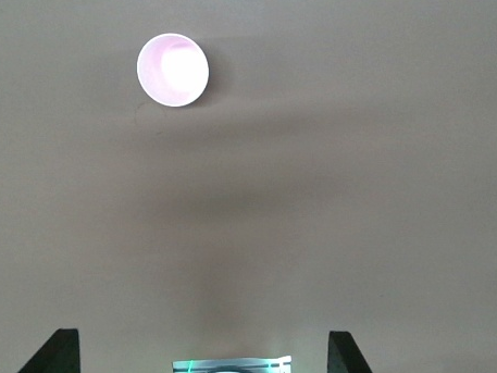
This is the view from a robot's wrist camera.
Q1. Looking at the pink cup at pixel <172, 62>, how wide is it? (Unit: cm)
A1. 8.2 cm

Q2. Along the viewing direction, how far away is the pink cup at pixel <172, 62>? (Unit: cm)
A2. 50.6 cm

